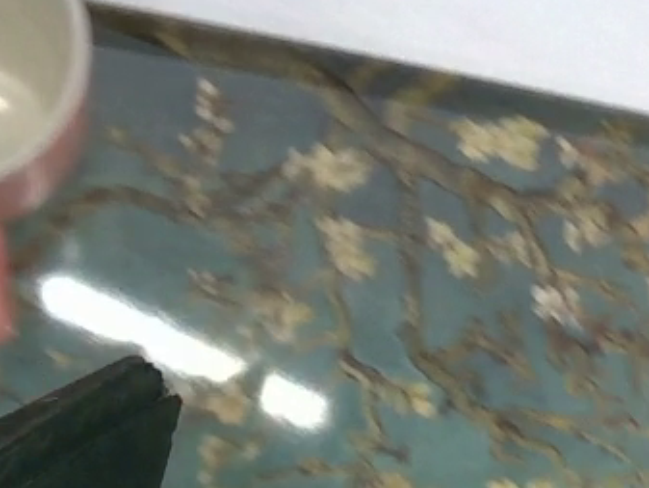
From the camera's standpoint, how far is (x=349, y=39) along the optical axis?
361mm

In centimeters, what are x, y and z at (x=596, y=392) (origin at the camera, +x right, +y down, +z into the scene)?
(12.3, 6.7, 36.3)

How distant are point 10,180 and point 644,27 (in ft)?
1.018

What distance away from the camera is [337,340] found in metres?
0.337

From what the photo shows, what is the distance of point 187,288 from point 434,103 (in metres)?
0.131

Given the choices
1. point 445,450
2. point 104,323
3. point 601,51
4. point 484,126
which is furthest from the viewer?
point 601,51

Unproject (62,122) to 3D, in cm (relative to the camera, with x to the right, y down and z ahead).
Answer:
(-6.4, -3.0, 22.1)

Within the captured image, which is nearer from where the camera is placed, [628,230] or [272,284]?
[272,284]

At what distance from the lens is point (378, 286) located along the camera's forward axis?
1.128 feet

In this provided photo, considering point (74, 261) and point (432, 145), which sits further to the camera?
point (432, 145)

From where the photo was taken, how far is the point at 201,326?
324 mm

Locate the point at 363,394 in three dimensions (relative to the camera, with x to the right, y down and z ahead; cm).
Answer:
(1.6, 6.1, 33.6)

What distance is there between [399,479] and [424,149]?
0.139 metres

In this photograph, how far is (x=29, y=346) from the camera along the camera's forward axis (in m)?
0.309

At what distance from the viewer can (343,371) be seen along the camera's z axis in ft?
1.101

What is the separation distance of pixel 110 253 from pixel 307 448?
10.4 cm

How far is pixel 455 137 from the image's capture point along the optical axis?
1.195ft

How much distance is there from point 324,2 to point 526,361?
0.176 m

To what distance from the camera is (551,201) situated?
1.219 ft

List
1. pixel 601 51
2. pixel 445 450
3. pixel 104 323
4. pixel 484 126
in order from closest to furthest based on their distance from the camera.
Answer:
pixel 104 323 < pixel 445 450 < pixel 484 126 < pixel 601 51

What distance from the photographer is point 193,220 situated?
329mm

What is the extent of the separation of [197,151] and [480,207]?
12.1cm

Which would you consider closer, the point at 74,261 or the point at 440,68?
the point at 74,261
